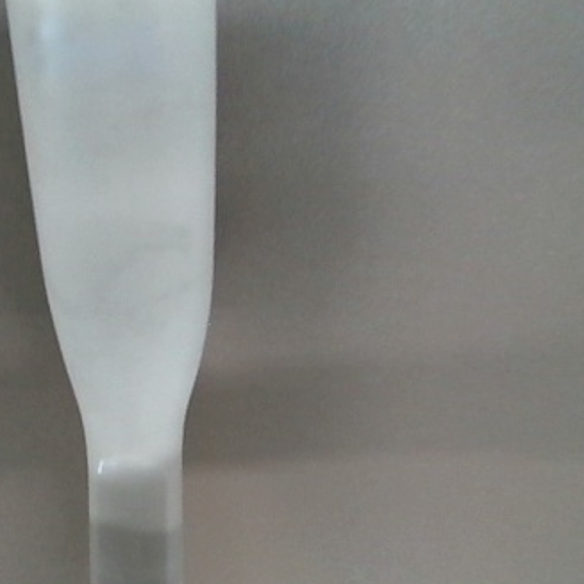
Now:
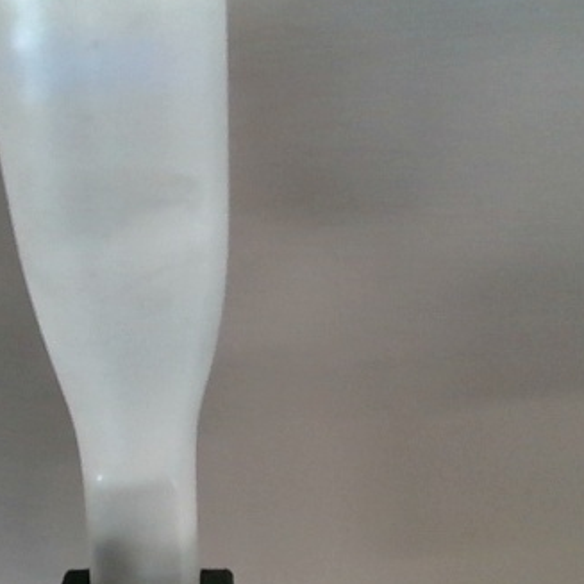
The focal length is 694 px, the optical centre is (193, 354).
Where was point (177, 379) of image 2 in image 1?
moved
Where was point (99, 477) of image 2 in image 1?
moved
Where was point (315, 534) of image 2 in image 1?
out of view
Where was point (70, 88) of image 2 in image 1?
moved
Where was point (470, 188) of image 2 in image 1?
out of view
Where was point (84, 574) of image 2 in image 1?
on the gripper
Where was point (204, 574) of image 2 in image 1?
on the gripper
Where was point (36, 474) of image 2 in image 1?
out of view
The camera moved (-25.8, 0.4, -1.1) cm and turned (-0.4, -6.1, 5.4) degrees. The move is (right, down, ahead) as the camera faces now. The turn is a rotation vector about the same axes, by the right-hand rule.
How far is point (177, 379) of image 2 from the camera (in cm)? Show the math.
In image 1: it moved, so can't triangulate
Depth ≈ 13.5 cm
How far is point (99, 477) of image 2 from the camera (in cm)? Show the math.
In image 1: it moved, so can't triangulate
Depth ≈ 14.1 cm
